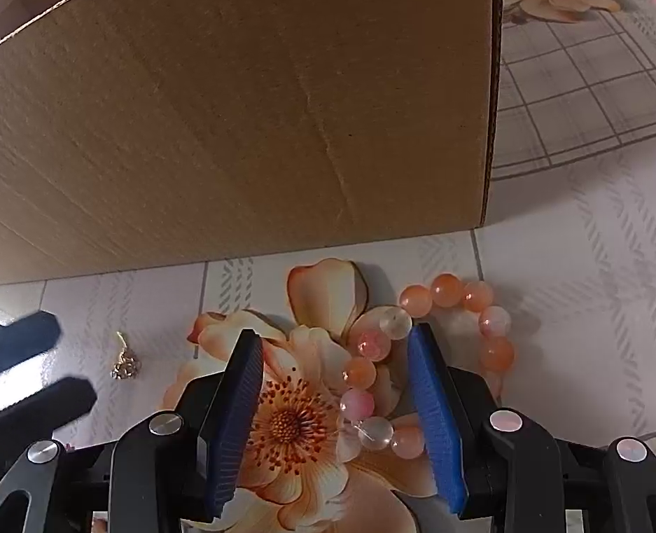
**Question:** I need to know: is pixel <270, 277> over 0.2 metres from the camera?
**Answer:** No

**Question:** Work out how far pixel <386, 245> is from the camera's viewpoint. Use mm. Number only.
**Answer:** 144

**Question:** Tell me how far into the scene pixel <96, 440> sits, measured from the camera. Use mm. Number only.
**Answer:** 138

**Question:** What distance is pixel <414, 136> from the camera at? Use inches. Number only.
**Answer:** 3.8

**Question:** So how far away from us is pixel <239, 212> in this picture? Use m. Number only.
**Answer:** 0.127

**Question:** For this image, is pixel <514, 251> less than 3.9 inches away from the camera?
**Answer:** No

